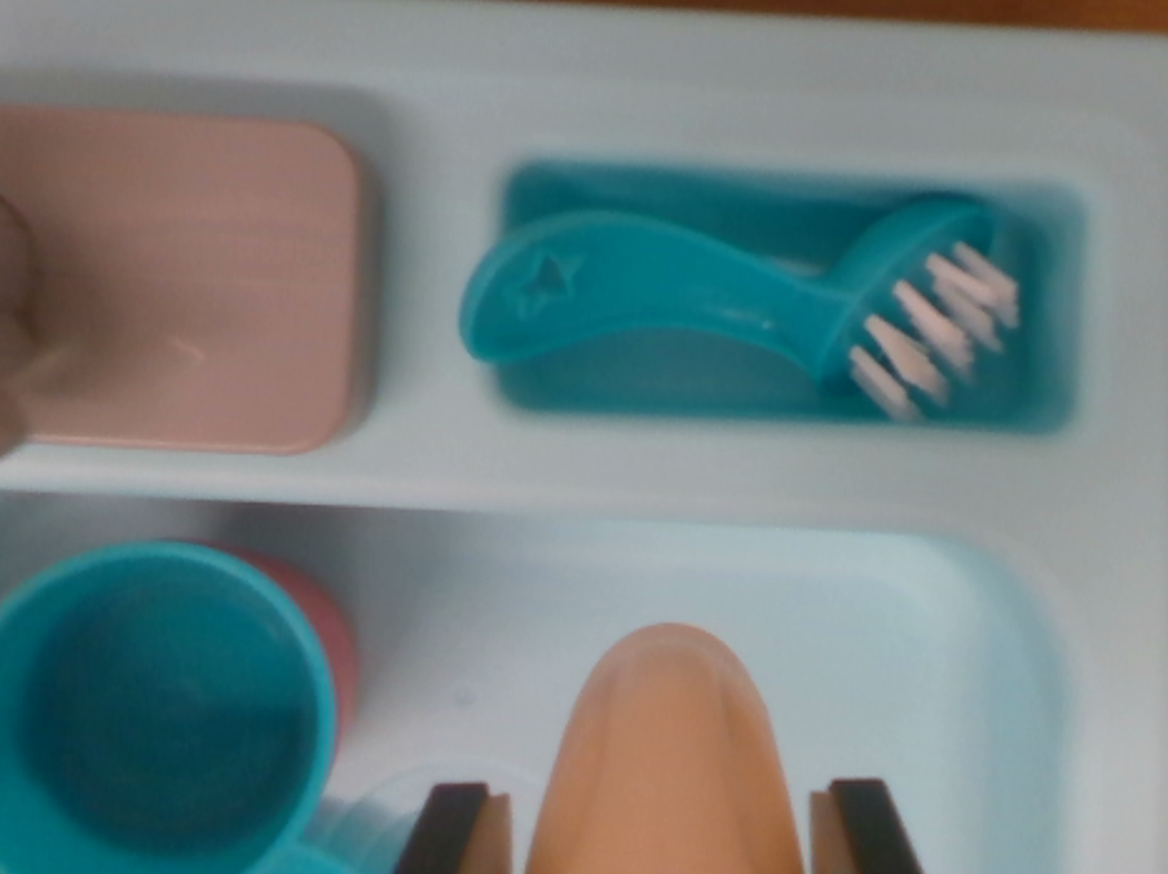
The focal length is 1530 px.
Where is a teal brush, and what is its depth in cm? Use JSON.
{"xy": [581, 275], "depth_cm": 24.2}
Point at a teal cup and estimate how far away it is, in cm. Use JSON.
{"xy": [139, 719], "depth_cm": 27.9}
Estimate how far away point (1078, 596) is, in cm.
24.0
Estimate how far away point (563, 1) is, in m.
0.34
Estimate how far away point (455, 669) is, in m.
0.30
